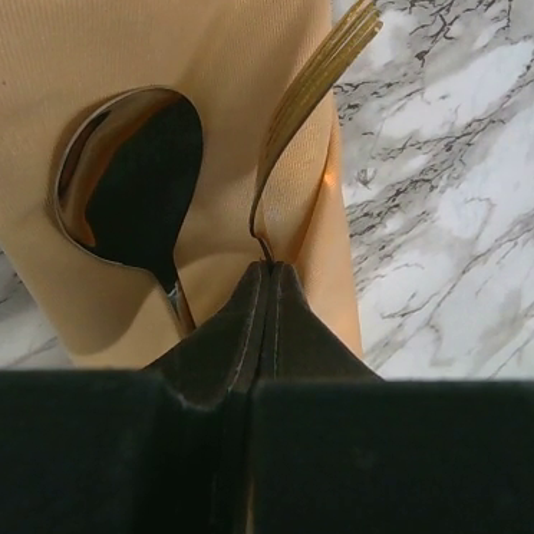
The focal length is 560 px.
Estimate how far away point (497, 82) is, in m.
0.21
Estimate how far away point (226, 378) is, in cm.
7.6
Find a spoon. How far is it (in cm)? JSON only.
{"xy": [128, 172], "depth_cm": 11.7}
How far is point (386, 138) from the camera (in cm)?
18.6
